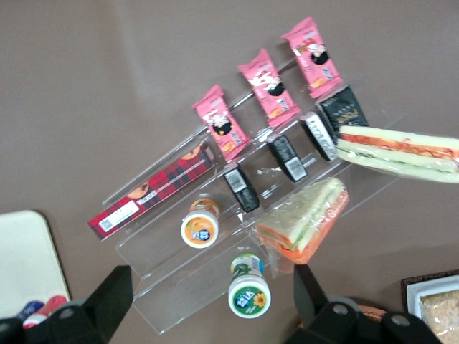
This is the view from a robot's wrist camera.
required jaw opening for the darker tan-green sandwich wedge at 304,218: 7.5 cm
physical length of the darker tan-green sandwich wedge at 304,218: 13.2 cm
closest to lens, the darker tan-green sandwich wedge at 304,218 or the orange-lidded jar at 199,229: The darker tan-green sandwich wedge
the green-lidded jar at 249,294 depth from viewpoint: 36.0 cm
